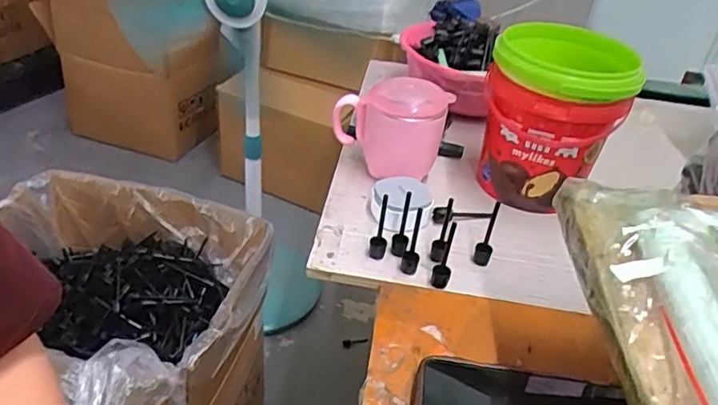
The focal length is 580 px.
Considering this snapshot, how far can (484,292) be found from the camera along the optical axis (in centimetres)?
48.5

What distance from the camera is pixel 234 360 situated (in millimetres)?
886

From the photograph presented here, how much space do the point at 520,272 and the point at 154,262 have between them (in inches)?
25.84

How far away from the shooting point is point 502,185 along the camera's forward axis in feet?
1.92

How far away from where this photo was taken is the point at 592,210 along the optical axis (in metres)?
0.35

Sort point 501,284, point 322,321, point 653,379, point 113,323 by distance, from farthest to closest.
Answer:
point 322,321
point 113,323
point 501,284
point 653,379

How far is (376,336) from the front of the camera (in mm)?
427

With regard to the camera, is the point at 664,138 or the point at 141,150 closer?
the point at 664,138

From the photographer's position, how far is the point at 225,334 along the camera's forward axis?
0.75m

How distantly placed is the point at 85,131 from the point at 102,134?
7.5 cm

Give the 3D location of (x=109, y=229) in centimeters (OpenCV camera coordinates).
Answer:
(-44.3, 4.8, 102.7)

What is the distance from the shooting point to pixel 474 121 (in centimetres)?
72.9

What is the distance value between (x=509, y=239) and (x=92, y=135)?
186.0 centimetres

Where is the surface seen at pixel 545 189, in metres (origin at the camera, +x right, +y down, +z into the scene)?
(0.181, -0.013, 0.562)

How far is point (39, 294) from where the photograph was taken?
0.28 meters

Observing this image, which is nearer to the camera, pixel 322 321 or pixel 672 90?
pixel 672 90

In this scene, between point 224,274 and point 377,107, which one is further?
point 224,274

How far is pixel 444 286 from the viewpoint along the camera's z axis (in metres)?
0.48

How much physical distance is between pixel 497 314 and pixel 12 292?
1.102 feet

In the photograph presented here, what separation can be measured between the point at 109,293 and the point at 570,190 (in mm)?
768

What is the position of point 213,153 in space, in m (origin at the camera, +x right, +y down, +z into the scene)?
(-0.478, -0.161, 1.894)

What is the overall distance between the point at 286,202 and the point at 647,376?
1524 mm

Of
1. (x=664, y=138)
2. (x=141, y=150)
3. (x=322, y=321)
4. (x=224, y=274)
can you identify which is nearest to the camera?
(x=664, y=138)
